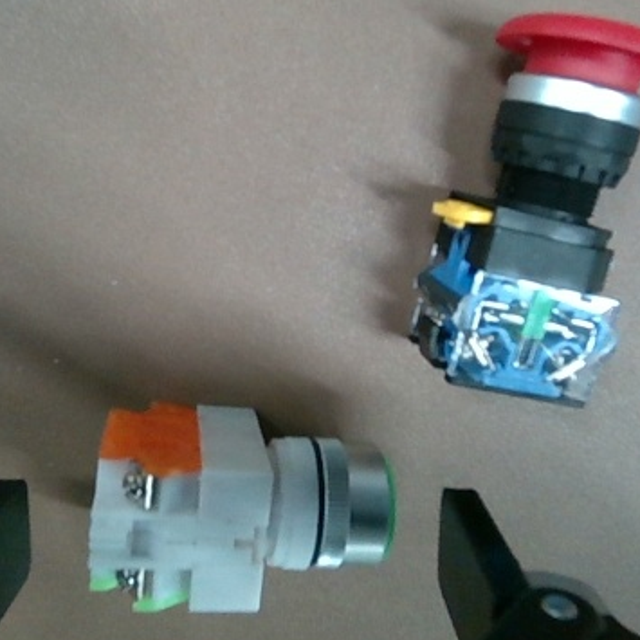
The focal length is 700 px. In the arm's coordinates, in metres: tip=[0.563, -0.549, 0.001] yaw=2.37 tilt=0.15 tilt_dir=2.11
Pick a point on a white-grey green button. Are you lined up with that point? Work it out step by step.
White-grey green button: at (229, 512)
Going straight down, the gripper lands at: (235, 527)
Offset right in the picture: about -0.003 m
Offset up in the picture: about 0.018 m
Picture right, in the arm's axes = (cos(yaw), sin(yaw)) = (cos(2.37), sin(2.37)) = (-0.717, 0.697)
Picture up, in the arm's axes = (-sin(yaw), cos(yaw)) = (-0.697, -0.717)
Move = offset right * picture right + offset up * picture up = -0.003 * (-0.717, 0.697) + 0.018 * (-0.697, -0.717) = (-0.010, -0.015) m
Target = tip + move = (0.563, -0.549) + (-0.010, -0.015) = (0.553, -0.564) m
Distance to move = sqrt((-0.010)^2 + (-0.015)^2) = 0.018 m
Lined up (within 0.02 m)? 0.018 < 0.02, so yes
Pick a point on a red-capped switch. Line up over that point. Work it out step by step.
Red-capped switch: at (545, 247)
Going straight down, the gripper lands at: (235, 527)
Offset right in the picture: about 0.062 m
Offset up in the picture: about 0.066 m
Picture right, in the arm's axes = (cos(yaw), sin(yaw)) = (cos(2.37), sin(2.37)) = (-0.717, 0.697)
Picture up, in the arm's axes = (-sin(yaw), cos(yaw)) = (-0.697, -0.717)
Move = offset right * picture right + offset up * picture up = 0.062 * (-0.717, 0.697) + 0.066 * (-0.697, -0.717) = (-0.090, -0.004) m
Target = tip + move = (0.563, -0.549) + (-0.090, -0.004) = (0.473, -0.553) m
Distance to move = sqrt((-0.090)^2 + (-0.004)^2) = 0.090 m
Lined up already (within 0.02 m)? 0.090 >= 0.02, so no
